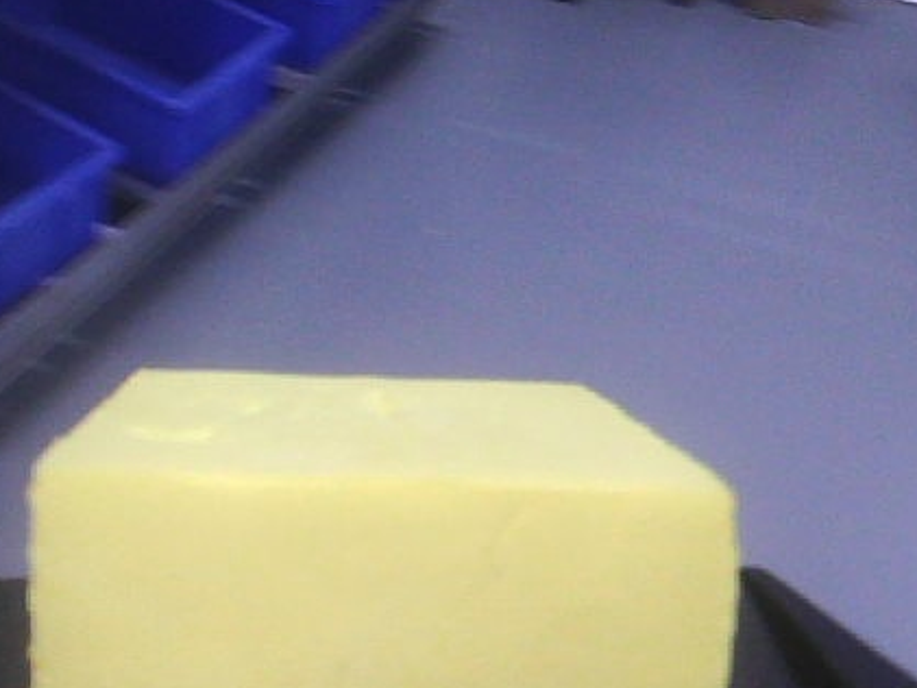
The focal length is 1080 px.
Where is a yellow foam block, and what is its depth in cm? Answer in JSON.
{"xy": [384, 641], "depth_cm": 8.6}
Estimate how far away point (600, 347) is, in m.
1.77
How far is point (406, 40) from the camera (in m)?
2.72
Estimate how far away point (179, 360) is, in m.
1.70
